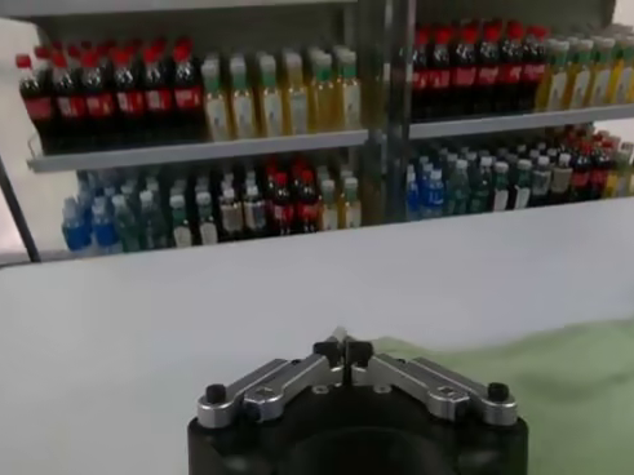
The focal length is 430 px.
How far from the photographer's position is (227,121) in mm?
1115

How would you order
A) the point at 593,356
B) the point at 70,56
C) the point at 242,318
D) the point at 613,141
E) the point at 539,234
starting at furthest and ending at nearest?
the point at 613,141
the point at 70,56
the point at 539,234
the point at 242,318
the point at 593,356

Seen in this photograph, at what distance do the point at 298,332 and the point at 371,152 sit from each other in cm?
89.9

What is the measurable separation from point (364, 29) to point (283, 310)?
935mm

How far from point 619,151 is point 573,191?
0.191 meters

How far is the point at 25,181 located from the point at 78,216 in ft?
2.116

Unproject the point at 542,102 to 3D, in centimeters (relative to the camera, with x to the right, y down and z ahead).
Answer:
(67.0, -39.9, 126.2)

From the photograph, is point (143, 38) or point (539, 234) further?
point (143, 38)

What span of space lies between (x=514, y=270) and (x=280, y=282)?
9.35 inches

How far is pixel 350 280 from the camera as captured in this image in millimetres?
426

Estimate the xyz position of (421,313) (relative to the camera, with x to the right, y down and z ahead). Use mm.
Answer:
(93, 67, 379)

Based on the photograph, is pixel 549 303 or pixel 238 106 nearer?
pixel 549 303

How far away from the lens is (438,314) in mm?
378

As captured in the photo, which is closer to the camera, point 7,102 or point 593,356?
point 593,356

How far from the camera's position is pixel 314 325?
0.371m

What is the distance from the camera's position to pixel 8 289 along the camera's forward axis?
432 mm

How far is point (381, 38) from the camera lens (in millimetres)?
1021

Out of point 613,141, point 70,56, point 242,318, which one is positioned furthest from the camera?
point 613,141

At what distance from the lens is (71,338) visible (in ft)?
1.202

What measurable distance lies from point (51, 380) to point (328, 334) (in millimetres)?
220

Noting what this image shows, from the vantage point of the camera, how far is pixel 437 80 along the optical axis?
1.165m

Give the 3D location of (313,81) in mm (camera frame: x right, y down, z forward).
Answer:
(-11, -409, 1127)

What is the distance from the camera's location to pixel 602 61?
1.223 metres
